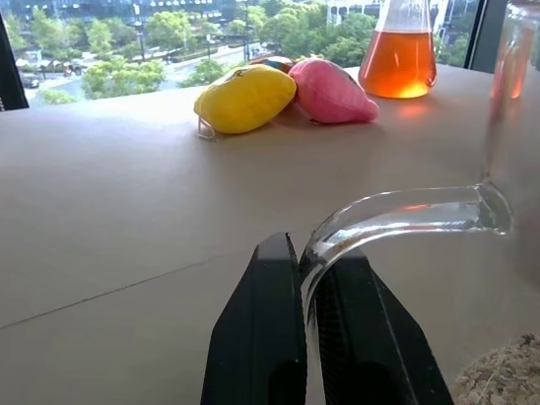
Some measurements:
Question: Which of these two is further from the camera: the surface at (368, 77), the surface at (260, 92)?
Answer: The surface at (368, 77).

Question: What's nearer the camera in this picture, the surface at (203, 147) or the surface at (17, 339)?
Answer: The surface at (17, 339).

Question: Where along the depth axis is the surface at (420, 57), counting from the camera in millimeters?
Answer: Roughly 477 mm.

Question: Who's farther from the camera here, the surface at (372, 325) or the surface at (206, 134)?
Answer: The surface at (206, 134).

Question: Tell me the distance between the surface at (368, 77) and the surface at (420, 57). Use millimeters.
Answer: Roughly 64 mm.

